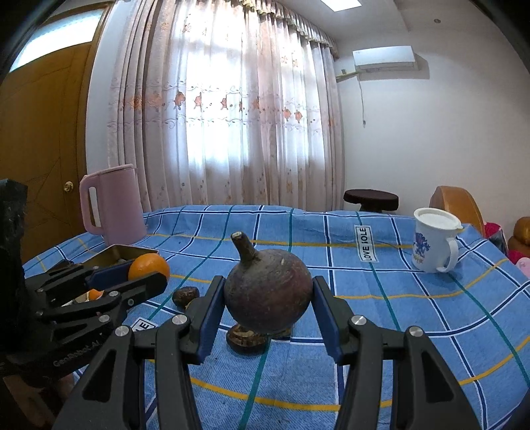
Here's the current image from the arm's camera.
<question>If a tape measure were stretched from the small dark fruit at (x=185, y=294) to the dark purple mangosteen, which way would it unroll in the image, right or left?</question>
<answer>right</answer>
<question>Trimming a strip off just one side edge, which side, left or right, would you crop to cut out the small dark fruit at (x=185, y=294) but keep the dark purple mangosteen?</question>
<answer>left</answer>
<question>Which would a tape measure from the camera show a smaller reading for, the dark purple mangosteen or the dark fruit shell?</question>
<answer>the dark purple mangosteen</answer>
